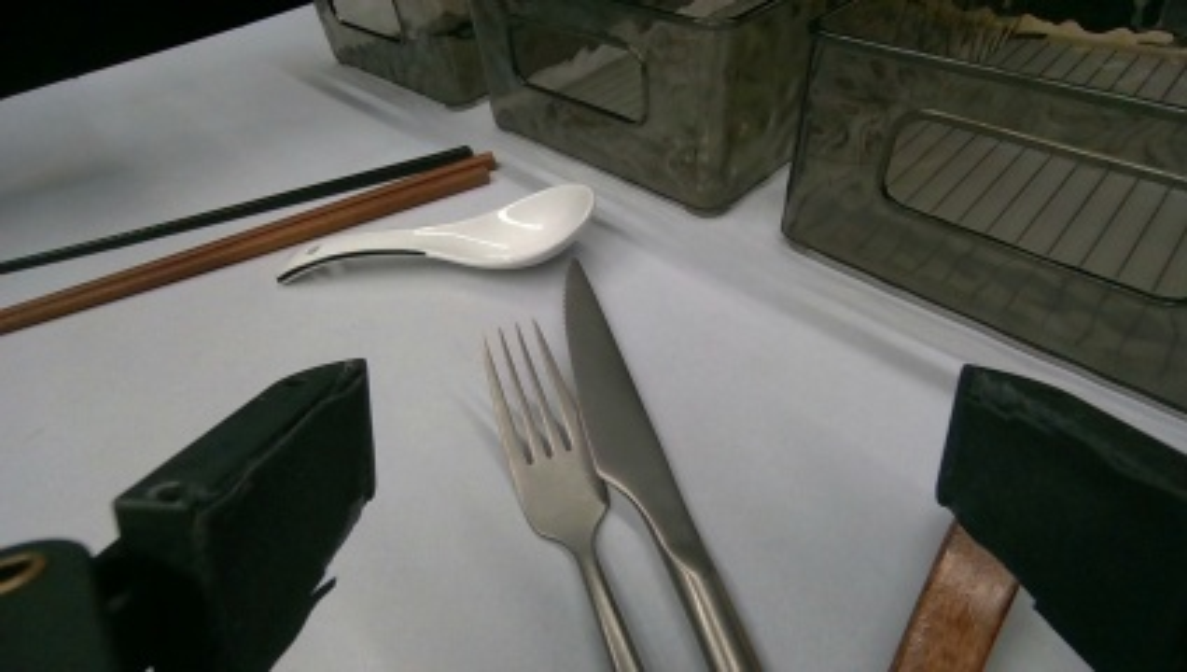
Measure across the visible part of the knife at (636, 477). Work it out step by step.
Physical size ≈ 1.5 cm
Opposite edges: (617, 486), (669, 464)
Size in pixels = √((669 - 617)² + (486 - 464)²) = 56 px
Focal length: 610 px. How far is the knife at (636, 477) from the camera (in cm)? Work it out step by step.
Depth = focal length × physical size / size in pixels = 610 × 1.5 / 56 = 16.3 cm
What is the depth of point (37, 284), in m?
0.269
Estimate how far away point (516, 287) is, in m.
0.231
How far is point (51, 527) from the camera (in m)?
0.177
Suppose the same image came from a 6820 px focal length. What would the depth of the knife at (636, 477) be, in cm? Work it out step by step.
Depth = focal length × physical size / size in pixels = 6820 × 1.5 / 56 = 182.7 cm
